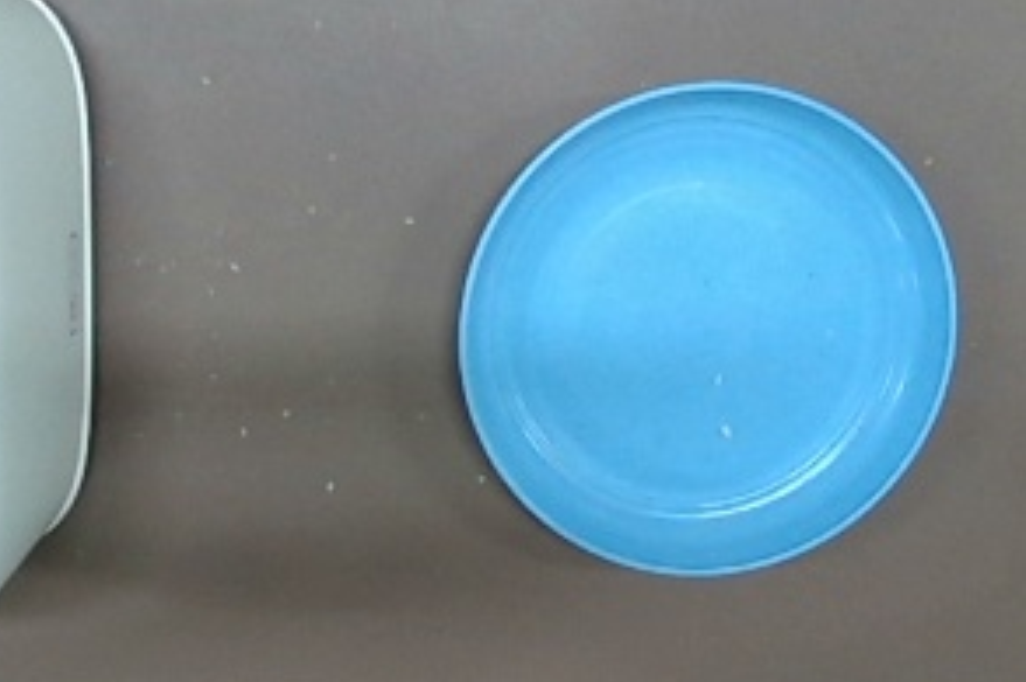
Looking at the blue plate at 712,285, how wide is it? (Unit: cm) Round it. 20
